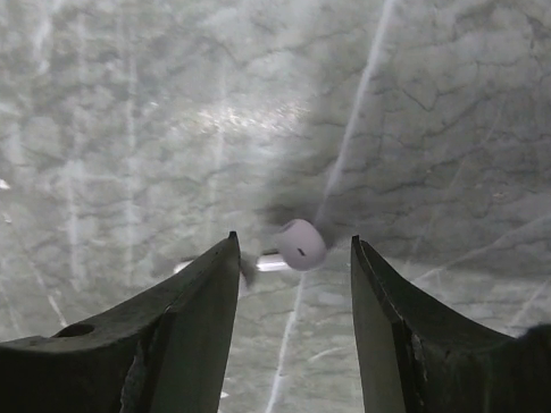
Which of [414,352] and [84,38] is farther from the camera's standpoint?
[84,38]

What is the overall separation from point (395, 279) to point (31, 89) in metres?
0.149

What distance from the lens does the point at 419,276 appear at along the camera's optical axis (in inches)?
5.97

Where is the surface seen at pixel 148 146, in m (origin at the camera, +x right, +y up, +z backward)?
(-0.046, 0.022, -0.164)

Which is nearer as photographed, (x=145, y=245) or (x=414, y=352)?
(x=414, y=352)

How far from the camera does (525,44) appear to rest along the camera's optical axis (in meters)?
0.105

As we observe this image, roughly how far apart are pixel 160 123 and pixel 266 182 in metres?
0.042

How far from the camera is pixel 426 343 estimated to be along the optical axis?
65 millimetres

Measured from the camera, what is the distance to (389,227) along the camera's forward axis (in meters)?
0.146

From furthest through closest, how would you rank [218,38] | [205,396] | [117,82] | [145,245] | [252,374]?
[252,374], [145,245], [117,82], [218,38], [205,396]

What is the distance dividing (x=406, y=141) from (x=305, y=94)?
3.3 cm

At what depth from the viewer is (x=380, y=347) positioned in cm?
8.5

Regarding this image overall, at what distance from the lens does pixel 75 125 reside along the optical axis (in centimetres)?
17.1

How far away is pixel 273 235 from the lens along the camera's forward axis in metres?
0.165

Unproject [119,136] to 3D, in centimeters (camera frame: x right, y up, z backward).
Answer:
(-5.7, 2.6, -16.7)

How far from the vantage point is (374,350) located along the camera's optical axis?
0.092 m

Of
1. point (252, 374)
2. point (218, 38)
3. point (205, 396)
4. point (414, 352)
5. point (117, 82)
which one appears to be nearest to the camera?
point (414, 352)

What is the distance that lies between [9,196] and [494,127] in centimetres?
20.1

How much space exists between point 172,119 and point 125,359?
106 mm

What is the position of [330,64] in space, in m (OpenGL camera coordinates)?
(0.016, 0.041, -0.125)

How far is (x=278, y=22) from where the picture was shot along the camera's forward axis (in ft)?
0.408

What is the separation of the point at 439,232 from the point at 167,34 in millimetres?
105

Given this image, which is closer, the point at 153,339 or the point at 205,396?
the point at 153,339
